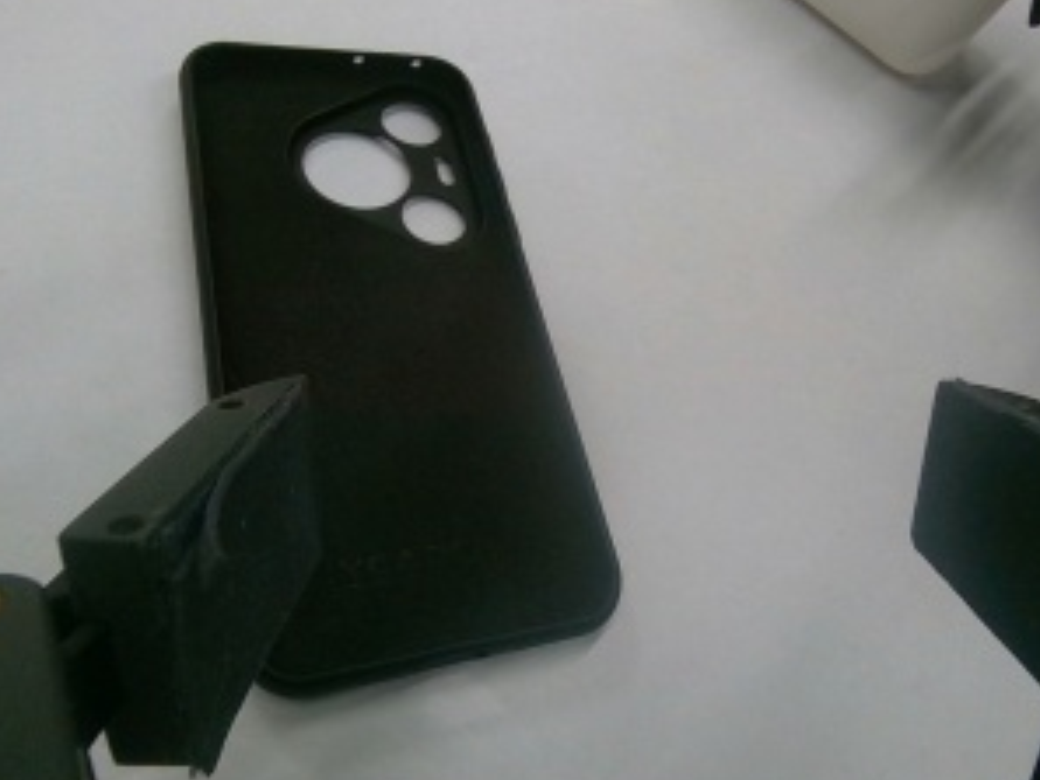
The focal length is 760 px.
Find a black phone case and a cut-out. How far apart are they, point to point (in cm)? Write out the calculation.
Black phone case: at (463, 575), depth ~ 15.9 cm
Cut-out: at (355, 169), depth ~ 20.9 cm
Difference across the image ~ 10.7 cm
Depth difference = 20.9 - 15.9 = 5.0 cm
Distance = sqrt(difference across the image**2 + depth difference**2) = sqrt(10.7**2 + 5.0**2) = 11.8 cm
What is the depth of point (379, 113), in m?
0.220
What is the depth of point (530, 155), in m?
0.234
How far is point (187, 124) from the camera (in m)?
0.192
